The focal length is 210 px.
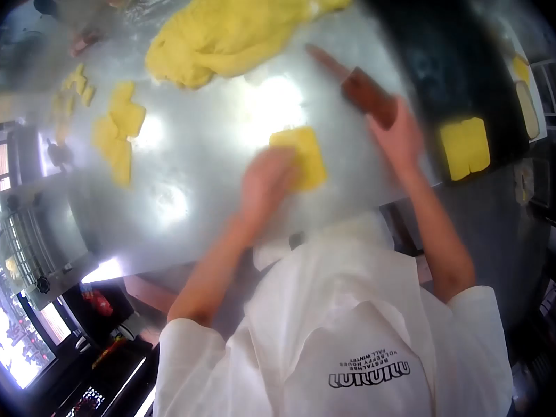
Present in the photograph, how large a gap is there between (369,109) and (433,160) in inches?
8.04

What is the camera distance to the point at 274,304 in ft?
0.725

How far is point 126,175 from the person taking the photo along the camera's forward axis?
51.8 cm

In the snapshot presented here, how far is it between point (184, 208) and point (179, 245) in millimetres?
148

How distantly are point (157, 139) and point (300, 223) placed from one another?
1.422 ft

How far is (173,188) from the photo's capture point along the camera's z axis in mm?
513

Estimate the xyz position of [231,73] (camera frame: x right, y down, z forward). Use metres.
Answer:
(-0.102, -0.298, 0.398)

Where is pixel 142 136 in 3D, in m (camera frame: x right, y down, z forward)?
(-0.382, -0.201, 0.488)

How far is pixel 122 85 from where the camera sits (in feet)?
1.436

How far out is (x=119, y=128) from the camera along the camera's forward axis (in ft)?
1.543

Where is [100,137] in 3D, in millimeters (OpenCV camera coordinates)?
(-562, -221, 475)

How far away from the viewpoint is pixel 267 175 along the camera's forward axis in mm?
337

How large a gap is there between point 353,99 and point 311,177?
7.42 inches

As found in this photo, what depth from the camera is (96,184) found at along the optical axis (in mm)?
520

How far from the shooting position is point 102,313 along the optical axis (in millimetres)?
1887

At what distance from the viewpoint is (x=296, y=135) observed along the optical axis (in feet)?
1.382
